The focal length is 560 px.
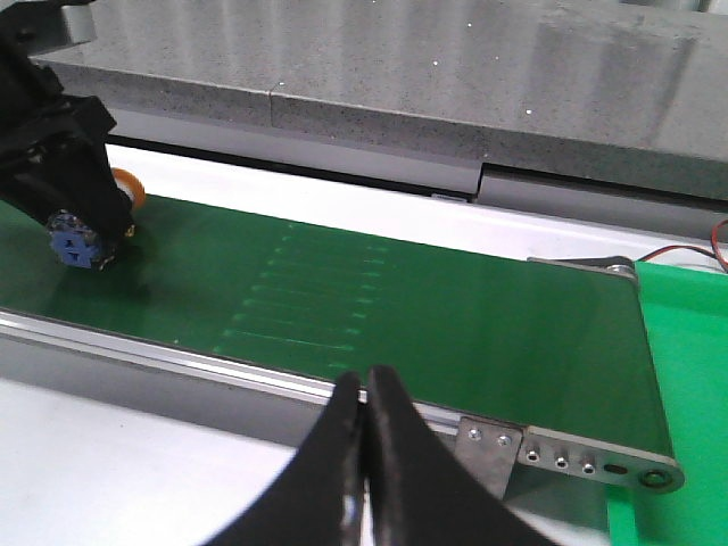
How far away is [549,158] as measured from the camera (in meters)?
0.553

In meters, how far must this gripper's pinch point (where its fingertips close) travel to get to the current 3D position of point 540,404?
0.227

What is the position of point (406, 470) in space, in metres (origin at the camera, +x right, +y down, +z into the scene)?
(0.006, 0.028, 0.076)

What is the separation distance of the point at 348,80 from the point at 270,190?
0.151 m

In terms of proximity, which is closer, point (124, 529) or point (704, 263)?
point (124, 529)

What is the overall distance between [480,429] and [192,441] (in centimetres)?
18.7

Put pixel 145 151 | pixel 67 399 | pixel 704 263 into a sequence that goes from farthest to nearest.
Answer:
pixel 145 151, pixel 704 263, pixel 67 399

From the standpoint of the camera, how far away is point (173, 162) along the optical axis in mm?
654

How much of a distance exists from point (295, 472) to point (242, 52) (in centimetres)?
67.9

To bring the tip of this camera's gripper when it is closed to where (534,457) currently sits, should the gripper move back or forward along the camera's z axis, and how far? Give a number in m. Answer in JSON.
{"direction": "forward", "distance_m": 0.190}

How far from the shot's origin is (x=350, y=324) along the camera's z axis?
358 millimetres

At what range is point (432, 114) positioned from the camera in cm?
56.6

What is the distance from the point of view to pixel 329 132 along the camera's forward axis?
59.3cm

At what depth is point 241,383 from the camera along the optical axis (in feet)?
1.101

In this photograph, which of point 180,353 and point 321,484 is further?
point 180,353

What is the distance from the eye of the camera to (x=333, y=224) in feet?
1.871

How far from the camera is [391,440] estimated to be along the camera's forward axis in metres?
0.084

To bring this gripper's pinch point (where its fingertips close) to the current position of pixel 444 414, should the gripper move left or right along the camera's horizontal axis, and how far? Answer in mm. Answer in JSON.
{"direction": "right", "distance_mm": 44}

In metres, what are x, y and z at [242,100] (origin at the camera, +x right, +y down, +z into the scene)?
(-0.124, -0.168, 0.594)

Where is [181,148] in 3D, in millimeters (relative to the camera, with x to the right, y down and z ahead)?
(-214, -133, 674)

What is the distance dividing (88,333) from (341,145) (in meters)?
0.353

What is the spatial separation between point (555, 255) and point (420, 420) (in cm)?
49.3

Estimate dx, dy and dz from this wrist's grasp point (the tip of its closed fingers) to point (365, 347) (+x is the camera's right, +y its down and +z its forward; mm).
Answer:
(0, 22, 228)

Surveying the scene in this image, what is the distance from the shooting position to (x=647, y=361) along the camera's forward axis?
34.5cm

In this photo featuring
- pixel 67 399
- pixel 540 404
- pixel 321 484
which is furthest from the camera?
pixel 67 399

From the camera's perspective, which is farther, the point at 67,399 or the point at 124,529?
the point at 67,399

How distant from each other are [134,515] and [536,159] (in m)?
0.455
